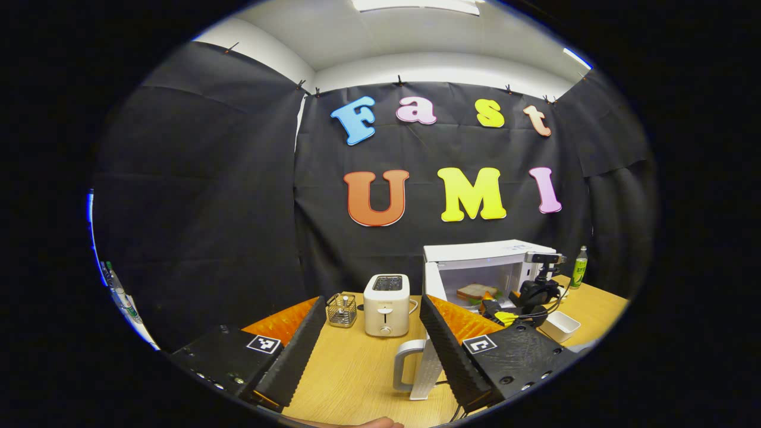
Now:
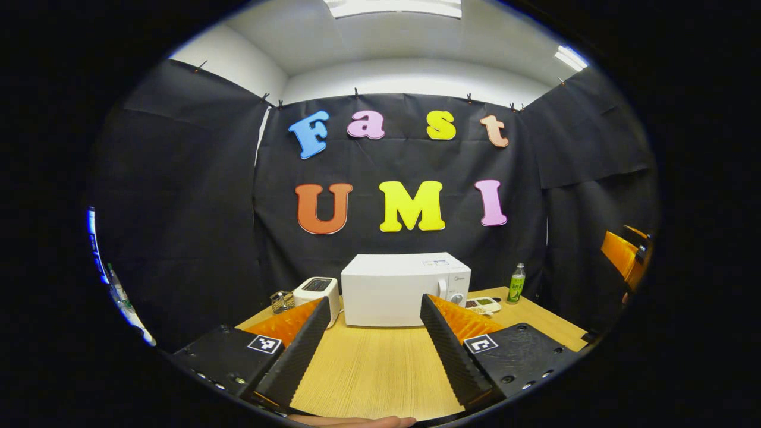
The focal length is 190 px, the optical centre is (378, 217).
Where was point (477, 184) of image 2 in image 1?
[531, 171]
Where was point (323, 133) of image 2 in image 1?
[371, 118]
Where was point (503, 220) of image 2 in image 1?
[558, 206]
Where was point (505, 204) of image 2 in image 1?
[557, 191]
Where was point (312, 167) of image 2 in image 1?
[361, 153]
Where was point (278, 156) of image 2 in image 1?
[320, 143]
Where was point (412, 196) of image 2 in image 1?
[472, 183]
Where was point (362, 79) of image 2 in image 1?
[398, 70]
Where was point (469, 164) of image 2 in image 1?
[520, 152]
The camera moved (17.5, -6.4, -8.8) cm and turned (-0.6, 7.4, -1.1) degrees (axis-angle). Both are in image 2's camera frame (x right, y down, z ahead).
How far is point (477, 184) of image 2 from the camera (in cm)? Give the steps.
Same point in image 1: (531, 171)
Lens distortion: too large to triangulate
Depth by eye: about 94.0 cm
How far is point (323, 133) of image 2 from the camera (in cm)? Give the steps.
Same point in image 1: (371, 118)
Lens distortion: too large to triangulate
Depth by eye: about 98.2 cm
